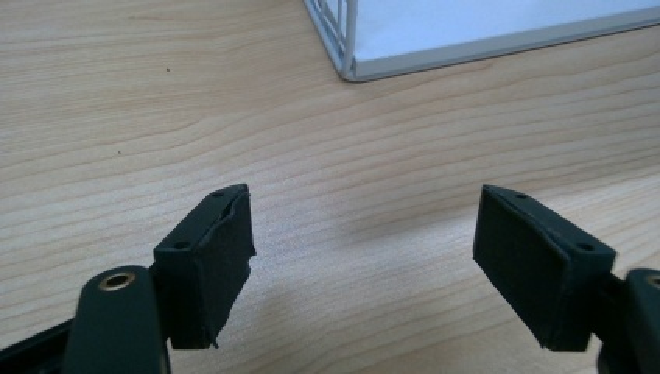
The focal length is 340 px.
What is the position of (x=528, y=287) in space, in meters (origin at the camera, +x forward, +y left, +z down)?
(0.077, -0.045, 0.023)

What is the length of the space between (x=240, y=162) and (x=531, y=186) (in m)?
0.125

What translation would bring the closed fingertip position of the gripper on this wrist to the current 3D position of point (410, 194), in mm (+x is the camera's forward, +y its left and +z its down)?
(27, -24, -5)

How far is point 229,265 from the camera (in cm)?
8.1

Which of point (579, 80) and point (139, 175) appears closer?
point (139, 175)

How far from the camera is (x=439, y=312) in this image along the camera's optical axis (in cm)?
11.6

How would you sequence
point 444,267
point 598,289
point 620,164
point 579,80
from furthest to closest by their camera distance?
point 579,80 > point 620,164 > point 444,267 > point 598,289

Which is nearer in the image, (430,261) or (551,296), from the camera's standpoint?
(551,296)

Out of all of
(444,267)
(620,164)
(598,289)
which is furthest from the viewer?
(620,164)

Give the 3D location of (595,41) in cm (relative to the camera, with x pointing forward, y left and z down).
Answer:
(19.5, -15.5, -8.5)

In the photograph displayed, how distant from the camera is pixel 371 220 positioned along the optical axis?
0.441 feet

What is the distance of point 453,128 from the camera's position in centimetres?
16.0

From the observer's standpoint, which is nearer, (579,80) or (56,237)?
(56,237)

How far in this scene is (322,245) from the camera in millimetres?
129

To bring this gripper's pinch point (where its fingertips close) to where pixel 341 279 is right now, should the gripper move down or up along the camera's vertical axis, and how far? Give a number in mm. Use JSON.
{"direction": "down", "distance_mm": 26}

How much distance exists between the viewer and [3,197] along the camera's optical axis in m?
0.136

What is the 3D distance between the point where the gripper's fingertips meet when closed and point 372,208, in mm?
25

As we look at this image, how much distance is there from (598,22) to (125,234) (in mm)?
256

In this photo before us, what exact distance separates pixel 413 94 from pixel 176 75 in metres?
0.122

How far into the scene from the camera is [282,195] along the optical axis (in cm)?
13.9

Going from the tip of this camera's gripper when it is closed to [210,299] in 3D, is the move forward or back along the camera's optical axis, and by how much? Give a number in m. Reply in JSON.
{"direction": "back", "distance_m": 0.042}

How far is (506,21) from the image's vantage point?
7.04 inches

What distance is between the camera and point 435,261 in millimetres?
126

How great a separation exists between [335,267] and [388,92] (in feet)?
0.310

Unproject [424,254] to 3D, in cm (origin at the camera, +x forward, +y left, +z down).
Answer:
(12.7, -3.5, 2.5)

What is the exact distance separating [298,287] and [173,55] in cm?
14.5

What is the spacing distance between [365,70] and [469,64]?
6.3 cm
